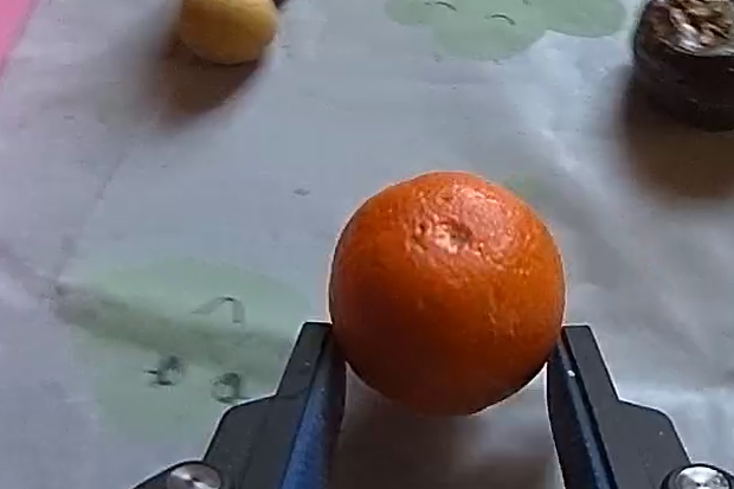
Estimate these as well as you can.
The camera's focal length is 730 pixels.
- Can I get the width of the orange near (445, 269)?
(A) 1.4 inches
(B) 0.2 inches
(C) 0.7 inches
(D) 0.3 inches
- (A)
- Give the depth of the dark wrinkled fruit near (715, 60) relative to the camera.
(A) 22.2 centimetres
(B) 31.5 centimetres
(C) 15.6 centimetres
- (C)
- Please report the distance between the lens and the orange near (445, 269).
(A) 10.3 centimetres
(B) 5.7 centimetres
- (A)
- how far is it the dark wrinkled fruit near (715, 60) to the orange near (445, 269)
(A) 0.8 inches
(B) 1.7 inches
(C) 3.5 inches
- (C)
